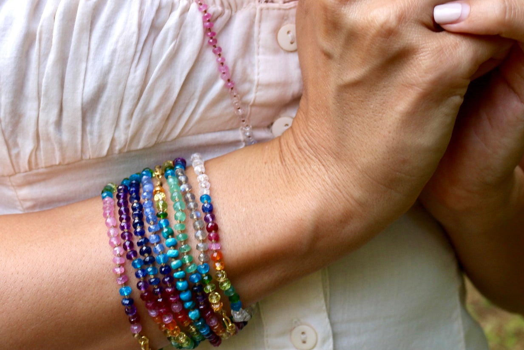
(1) Guess the length of the stacked beaded bracelet near (169, 259). I need it in cm. Reply in plain English.
Solution: Around 6.3 centimetres long.
(2) Please report the distance between the lens and the stacked beaded bracelet near (169, 259). I need it in cm. Reply in plain English.
Solution: I'd estimate 30.1 centimetres.
